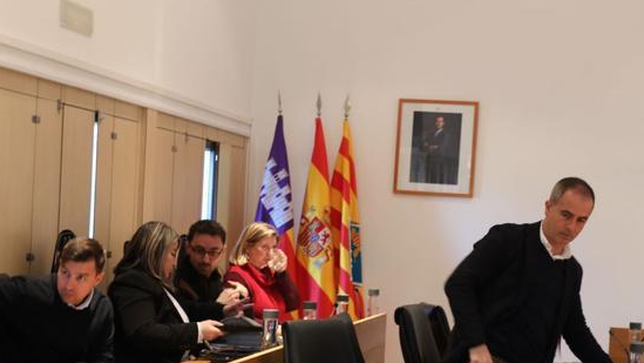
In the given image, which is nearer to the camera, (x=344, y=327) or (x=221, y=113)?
(x=344, y=327)

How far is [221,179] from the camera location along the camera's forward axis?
7513mm

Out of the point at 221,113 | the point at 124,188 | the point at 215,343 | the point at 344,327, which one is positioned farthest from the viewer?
the point at 221,113

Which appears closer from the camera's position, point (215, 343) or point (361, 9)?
point (215, 343)

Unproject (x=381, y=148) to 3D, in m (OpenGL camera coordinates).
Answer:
(0.45, 0.25, -7.86)

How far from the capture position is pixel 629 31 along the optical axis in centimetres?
743

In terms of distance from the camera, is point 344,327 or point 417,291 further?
point 417,291

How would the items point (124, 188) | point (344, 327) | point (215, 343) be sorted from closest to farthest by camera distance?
point (344, 327)
point (215, 343)
point (124, 188)

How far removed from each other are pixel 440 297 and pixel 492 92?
61.7 inches

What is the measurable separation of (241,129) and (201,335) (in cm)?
338

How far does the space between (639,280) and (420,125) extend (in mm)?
1944

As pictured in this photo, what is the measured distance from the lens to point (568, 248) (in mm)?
3829

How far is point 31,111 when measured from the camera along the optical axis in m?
5.10

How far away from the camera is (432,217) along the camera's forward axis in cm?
774

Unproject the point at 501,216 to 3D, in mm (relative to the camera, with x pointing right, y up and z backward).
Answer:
(1320, -258, -7602)

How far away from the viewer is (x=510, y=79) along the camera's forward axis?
25.0 ft

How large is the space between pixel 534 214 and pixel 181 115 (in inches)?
105

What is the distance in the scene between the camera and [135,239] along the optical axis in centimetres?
490

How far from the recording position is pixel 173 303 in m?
4.87

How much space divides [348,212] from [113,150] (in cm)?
226

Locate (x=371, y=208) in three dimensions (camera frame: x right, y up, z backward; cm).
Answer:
(37, -20, -786)

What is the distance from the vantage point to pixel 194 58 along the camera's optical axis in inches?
276

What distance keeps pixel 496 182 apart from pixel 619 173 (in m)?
0.88
